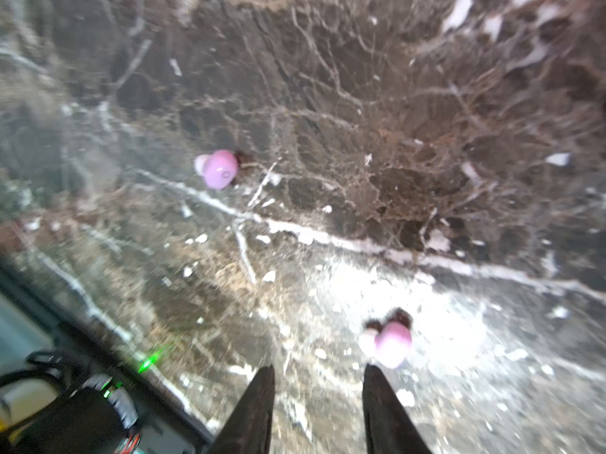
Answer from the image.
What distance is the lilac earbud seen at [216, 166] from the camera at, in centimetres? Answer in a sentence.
The lilac earbud seen at [216, 166] sits 13.9 cm from the camera.
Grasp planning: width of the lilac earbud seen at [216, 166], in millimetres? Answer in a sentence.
The lilac earbud seen at [216, 166] is approximately 22 mm in width.
